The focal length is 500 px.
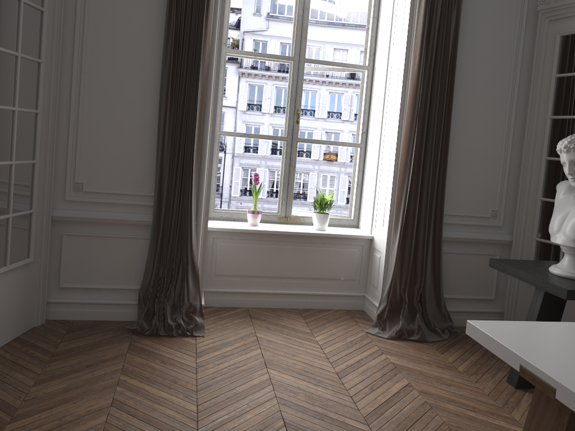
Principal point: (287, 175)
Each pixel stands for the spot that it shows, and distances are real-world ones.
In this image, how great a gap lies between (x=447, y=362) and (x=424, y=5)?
8.88 feet

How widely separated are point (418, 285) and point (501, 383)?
0.96m

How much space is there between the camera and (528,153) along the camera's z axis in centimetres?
416

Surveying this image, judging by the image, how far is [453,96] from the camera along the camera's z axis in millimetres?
4011

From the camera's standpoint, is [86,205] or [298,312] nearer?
[86,205]

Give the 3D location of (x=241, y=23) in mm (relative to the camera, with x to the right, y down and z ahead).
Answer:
(-676, -2218, 7243)

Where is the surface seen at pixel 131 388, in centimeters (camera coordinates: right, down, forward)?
(-87, 119, 278)

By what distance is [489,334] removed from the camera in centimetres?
198

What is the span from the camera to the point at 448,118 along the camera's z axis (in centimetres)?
402

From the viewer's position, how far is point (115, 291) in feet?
12.3

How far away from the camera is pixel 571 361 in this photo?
5.81 ft

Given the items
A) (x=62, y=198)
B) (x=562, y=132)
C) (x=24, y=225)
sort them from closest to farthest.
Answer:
1. (x=24, y=225)
2. (x=62, y=198)
3. (x=562, y=132)

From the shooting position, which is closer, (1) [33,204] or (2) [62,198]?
(1) [33,204]

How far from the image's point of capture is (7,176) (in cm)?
305

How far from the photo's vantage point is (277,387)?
2929 mm

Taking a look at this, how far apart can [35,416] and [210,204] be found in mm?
2324

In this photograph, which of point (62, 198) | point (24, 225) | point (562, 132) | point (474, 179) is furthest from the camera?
point (474, 179)

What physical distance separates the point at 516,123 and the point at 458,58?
78cm

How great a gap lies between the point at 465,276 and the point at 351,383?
1.73 m

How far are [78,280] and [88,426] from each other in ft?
4.92

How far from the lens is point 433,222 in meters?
4.10

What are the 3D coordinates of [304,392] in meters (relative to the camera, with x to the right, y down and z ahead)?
(0.10, 1.27, 2.90)
